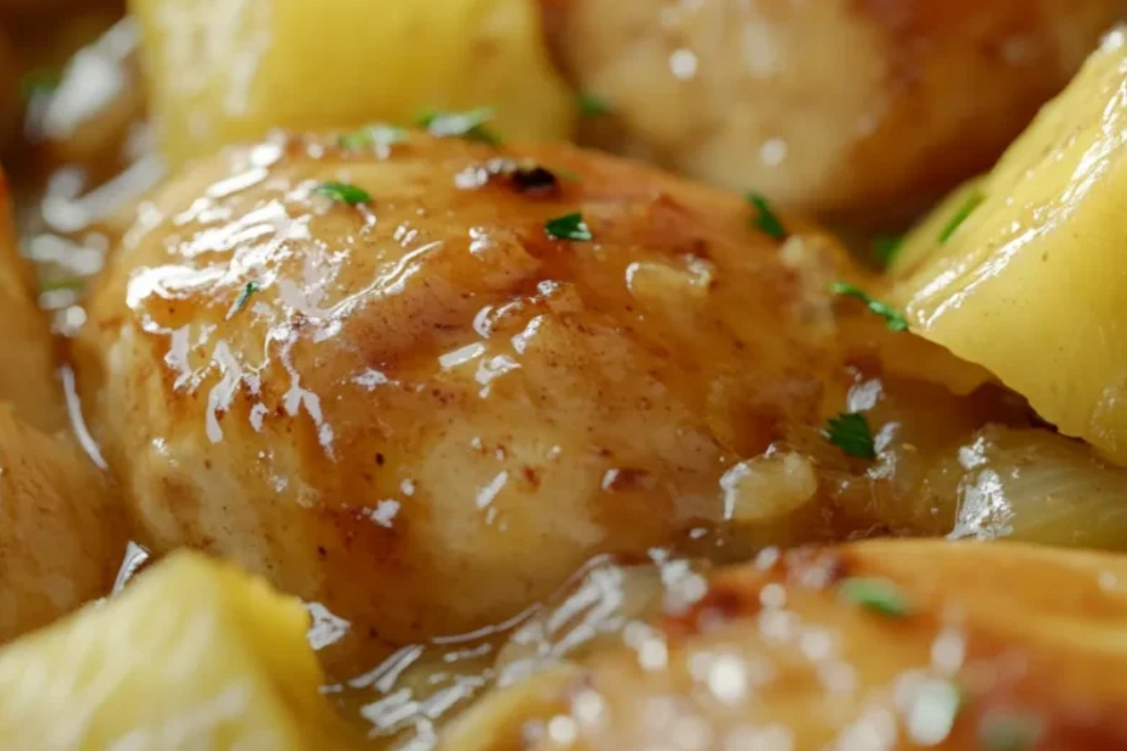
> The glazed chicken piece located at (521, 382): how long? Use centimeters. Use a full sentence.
Lengthwise, the glazed chicken piece located at (521, 382) comes in at around 8.1 cm.
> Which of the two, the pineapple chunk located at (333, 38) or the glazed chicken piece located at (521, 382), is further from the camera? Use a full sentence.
Of the pineapple chunk located at (333, 38) and the glazed chicken piece located at (521, 382), the one sitting further away is the pineapple chunk.
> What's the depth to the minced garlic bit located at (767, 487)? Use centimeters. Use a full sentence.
Along the camera's viewing axis, the minced garlic bit located at (767, 487) is 16.9 cm out.
